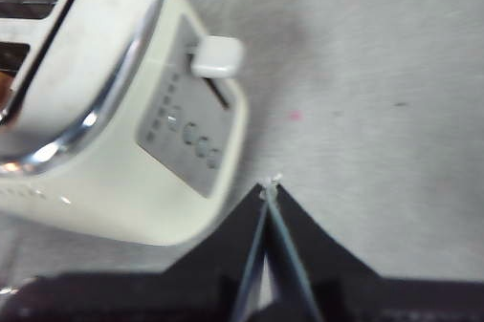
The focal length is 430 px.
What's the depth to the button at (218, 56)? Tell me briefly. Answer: Roughly 26.0 centimetres from the viewpoint.
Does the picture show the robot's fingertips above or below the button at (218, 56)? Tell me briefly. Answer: In the picture, the robot's fingertips are below the button at (218, 56).
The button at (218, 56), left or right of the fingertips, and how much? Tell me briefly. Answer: From here, 3.4 centimetres left.
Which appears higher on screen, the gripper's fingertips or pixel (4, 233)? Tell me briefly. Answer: In the image, the gripper's fingertips appear higher than pixel (4, 233).
